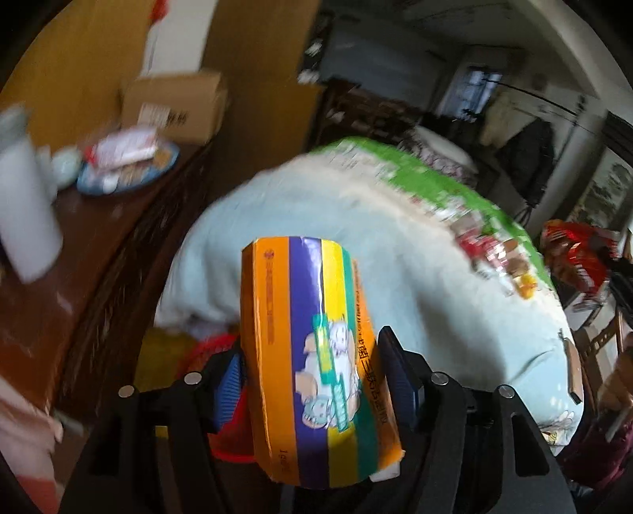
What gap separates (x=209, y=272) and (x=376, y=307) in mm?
213

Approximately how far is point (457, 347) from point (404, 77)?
4.390m

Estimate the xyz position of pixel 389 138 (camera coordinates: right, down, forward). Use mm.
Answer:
(829, -1543, 2498)

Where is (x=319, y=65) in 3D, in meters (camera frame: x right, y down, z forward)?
(0.016, -3.189, 2.820)

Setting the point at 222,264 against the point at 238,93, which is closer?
the point at 222,264

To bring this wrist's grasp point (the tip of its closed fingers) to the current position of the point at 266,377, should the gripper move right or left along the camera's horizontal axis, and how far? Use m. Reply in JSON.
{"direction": "left", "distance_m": 0.019}

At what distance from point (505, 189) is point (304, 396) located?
106.40 inches

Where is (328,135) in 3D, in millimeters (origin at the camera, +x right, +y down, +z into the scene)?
(83, -1137, 1850)

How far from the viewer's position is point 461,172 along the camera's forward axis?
192.7cm

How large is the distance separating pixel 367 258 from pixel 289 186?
0.586ft

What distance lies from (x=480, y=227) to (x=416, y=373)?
17.87 inches

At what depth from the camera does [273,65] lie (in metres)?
0.720

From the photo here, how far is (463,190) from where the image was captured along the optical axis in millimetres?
776

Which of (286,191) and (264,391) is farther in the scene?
(286,191)

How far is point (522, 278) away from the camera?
0.399 meters

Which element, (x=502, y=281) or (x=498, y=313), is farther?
(x=502, y=281)

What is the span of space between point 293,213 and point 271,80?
83.5 cm

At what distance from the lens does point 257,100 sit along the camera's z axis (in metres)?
0.823

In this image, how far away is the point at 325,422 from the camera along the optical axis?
75 mm

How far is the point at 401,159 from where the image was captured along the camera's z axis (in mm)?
775

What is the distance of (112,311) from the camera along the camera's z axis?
1.122 feet

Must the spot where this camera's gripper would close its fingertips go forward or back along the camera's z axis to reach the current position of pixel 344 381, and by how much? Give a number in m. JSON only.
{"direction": "back", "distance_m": 0.049}

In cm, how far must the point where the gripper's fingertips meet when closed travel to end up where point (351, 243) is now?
21.5

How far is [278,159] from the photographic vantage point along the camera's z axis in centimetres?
103.9

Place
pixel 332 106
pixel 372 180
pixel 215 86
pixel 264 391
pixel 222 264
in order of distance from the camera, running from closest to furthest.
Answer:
pixel 264 391 < pixel 222 264 < pixel 372 180 < pixel 215 86 < pixel 332 106

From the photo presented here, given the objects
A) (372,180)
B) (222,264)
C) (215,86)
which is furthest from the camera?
(215,86)

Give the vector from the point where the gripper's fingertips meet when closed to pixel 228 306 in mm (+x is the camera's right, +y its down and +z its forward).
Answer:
(-121, 16, 176)
